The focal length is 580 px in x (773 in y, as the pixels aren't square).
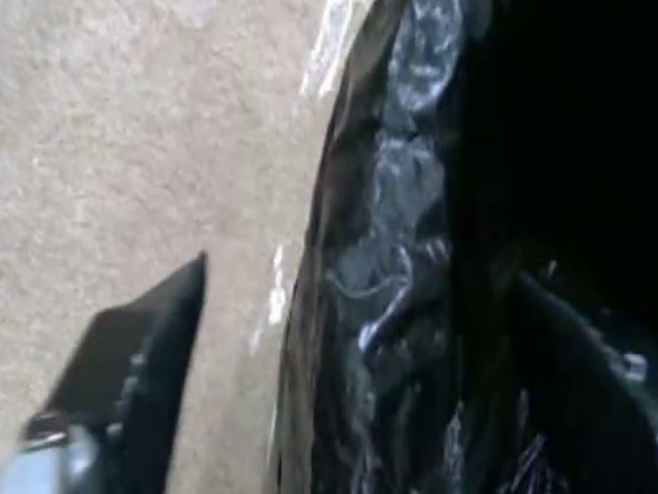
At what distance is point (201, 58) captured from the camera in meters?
0.36

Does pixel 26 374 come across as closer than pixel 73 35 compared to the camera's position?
Yes

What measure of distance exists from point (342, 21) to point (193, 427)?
0.22m

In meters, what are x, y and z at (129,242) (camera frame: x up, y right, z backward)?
(0.001, -0.114, -0.328)

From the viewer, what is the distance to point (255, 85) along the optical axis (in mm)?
367

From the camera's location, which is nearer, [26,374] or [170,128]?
[26,374]

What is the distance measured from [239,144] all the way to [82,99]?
92 millimetres

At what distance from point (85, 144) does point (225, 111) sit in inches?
3.27

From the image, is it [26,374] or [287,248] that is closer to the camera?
[26,374]

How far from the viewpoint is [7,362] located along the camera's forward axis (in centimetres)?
29.6

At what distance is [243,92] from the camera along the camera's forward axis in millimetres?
363

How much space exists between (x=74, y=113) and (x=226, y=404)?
0.15 metres

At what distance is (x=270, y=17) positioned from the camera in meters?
0.38

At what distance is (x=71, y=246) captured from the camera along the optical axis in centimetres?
31.8

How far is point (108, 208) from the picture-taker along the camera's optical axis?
0.33 metres

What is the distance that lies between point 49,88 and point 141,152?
0.187 ft

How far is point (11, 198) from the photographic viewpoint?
0.31 metres

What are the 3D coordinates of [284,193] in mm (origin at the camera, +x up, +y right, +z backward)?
(24, -27, -356)

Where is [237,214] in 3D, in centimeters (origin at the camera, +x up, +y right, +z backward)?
(1.4, -5.5, -34.7)

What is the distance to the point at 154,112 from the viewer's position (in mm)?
346

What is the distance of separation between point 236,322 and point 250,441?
52mm
